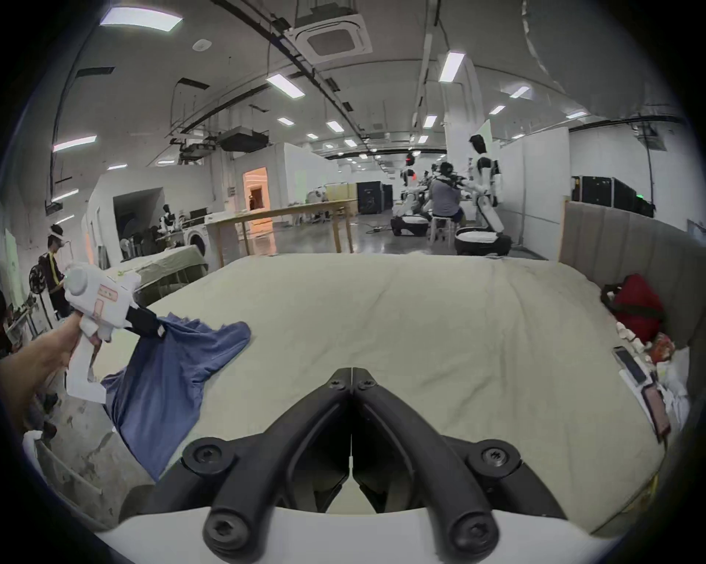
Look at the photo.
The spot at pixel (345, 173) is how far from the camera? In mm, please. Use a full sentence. The spot at pixel (345, 173) has a depth from the camera of 7405 mm.
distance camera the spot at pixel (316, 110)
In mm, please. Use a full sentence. In camera coordinates, the spot at pixel (316, 110) has a depth of 5825 mm.
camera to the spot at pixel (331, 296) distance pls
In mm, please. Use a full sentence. The distance from the camera to the spot at pixel (331, 296) is 652 mm.
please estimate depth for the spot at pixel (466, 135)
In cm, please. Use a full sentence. Seen from the camera, the spot at pixel (466, 135) lies at a depth of 415.7 cm.
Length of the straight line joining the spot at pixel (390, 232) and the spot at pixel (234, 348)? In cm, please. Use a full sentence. The 3D distance between the spot at pixel (390, 232) and the spot at pixel (234, 348) comes to 419.7 cm.
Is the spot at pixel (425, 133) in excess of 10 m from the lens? No
